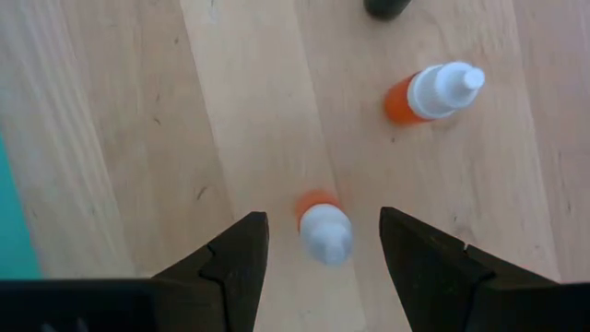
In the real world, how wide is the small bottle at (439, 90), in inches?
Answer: 0.6 inches
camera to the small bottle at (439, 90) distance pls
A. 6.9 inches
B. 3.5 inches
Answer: B
